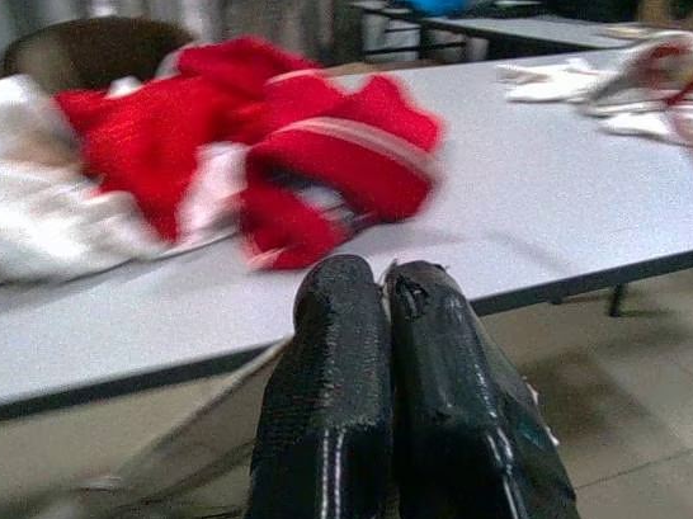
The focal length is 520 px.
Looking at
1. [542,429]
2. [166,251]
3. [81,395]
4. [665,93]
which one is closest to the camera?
[542,429]

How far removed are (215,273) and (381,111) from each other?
7.29 inches

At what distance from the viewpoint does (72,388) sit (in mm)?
282

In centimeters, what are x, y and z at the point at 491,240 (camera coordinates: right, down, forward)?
(11.7, -1.5, 41.6)

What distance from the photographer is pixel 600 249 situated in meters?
0.402

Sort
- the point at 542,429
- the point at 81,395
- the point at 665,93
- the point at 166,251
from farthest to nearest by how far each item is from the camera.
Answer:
the point at 665,93, the point at 166,251, the point at 81,395, the point at 542,429

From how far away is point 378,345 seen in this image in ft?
0.223

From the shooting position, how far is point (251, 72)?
71.3 cm

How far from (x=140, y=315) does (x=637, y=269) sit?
0.358 metres

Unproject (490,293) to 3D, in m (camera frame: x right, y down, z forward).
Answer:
(0.098, 0.023, 0.353)

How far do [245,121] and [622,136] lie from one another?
0.444 m

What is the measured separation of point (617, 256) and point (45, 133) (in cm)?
49.9

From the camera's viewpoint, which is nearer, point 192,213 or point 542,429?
point 542,429

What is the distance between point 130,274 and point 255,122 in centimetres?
24.0

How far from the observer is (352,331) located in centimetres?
6.9

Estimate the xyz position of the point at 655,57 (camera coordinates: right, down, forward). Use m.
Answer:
(0.414, -0.270, 0.685)

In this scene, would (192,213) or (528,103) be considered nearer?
(192,213)

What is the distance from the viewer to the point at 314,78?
58.9 centimetres

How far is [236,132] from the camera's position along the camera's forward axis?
0.549 meters

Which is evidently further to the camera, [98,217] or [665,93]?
[665,93]

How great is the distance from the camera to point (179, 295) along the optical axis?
354mm

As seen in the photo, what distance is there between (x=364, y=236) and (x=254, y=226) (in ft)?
0.296

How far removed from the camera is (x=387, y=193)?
1.378 feet
